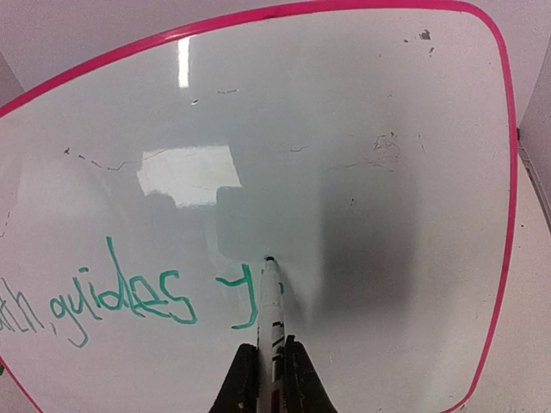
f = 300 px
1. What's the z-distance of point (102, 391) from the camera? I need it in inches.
6.8
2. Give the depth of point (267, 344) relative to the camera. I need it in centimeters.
8.7
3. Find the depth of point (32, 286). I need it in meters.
0.148
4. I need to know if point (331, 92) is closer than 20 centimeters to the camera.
Yes
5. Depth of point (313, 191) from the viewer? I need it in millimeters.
129
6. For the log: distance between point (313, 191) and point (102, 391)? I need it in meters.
0.212
